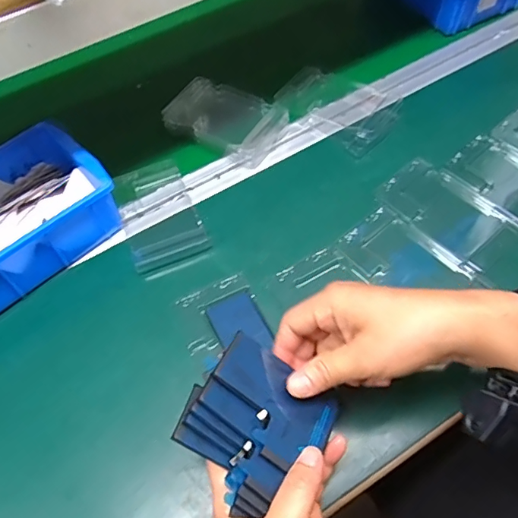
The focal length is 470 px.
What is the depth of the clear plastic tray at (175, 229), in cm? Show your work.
Edges: (140, 167), (179, 263)
True span ≈ 10.5 cm
Apparent span = sqrt((179 - 140)^2 + (263 - 167)^2) = 104 px
Depth = focal length * true span / apparent span = 470 * 10.5 / 104 = 47.5 cm
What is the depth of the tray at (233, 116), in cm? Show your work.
Edges: (176, 95), (276, 142)
True span ≈ 12.6 cm
Apparent span = sqrt((276 - 176)^2 + (142 - 95)^2) = 110 px
Depth = focal length * true span / apparent span = 470 * 12.6 / 110 = 53.8 cm
